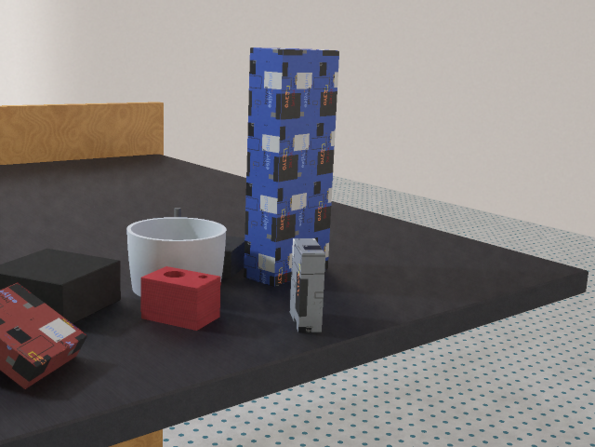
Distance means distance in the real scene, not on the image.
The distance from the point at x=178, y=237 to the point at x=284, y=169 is 5.8in.
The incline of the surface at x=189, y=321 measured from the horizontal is 90°.
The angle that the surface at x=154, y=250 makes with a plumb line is 2°.
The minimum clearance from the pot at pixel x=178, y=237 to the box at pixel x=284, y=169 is 1.2in.
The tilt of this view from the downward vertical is 77°.
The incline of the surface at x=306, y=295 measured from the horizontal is 90°.
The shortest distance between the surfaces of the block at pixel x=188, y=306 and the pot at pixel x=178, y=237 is 0.3in.
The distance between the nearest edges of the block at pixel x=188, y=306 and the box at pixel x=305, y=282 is 2.8in.
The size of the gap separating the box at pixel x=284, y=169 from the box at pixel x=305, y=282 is 3.3in.
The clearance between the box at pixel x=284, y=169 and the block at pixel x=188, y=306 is 4.4in.
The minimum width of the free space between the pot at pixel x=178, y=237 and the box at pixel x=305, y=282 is 3.4in.
